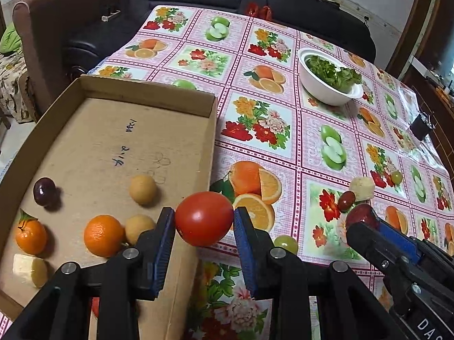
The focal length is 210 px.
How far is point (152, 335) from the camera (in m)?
0.124
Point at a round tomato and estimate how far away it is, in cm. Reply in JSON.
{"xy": [202, 218], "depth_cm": 10.6}
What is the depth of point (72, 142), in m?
0.226
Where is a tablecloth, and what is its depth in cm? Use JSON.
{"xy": [317, 125], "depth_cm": 30.0}
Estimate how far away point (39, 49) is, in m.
0.789
